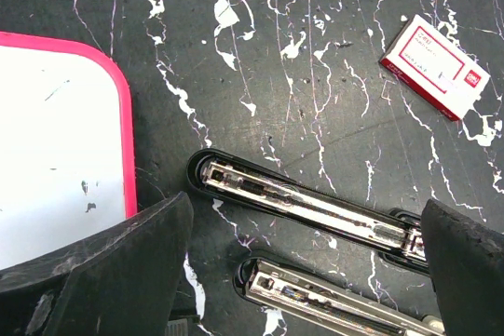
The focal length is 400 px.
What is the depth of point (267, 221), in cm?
26.3
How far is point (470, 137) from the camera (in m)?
0.289
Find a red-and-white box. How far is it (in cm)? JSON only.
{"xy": [425, 60], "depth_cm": 27.1}
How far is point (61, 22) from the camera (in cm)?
24.2
